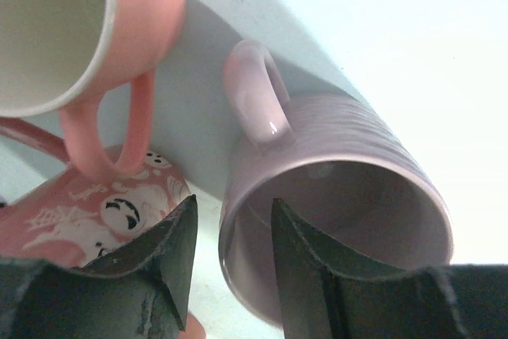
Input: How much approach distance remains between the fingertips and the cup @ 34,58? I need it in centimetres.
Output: 2.2 centimetres
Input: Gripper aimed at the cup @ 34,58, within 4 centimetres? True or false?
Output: false
